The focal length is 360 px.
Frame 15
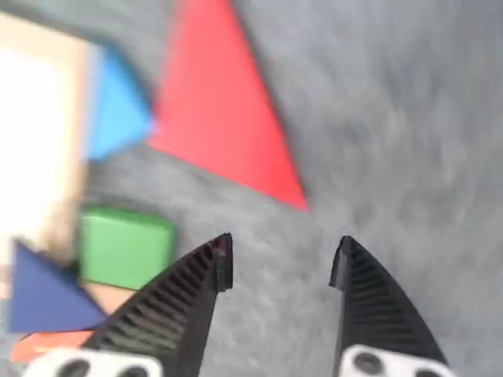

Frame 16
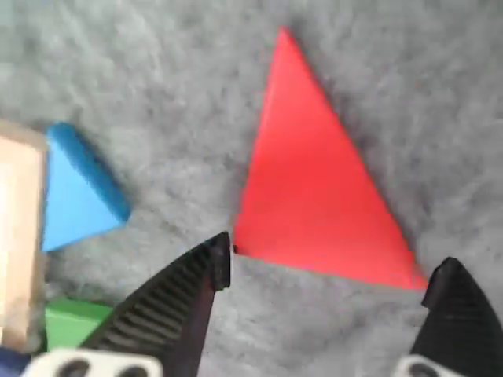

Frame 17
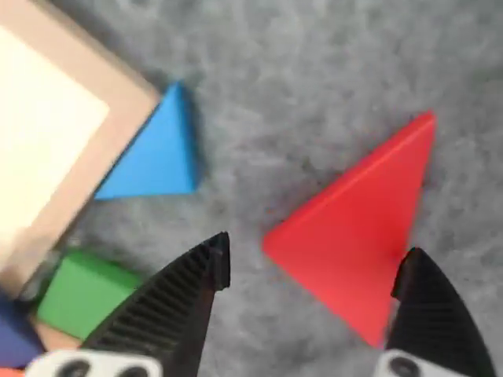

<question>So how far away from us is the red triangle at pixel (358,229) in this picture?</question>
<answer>11.7 centimetres</answer>
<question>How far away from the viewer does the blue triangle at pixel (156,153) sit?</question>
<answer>10.7 centimetres</answer>
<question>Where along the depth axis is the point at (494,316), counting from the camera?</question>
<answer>14.1 centimetres</answer>
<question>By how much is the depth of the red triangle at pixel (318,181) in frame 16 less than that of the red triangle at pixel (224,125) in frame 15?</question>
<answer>4.4 centimetres</answer>
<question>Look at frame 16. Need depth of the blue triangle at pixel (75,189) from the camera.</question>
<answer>10.5 centimetres</answer>
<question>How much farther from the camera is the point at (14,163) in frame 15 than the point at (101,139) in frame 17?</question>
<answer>4.7 centimetres</answer>
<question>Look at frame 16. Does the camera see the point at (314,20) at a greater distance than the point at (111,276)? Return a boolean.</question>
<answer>false</answer>
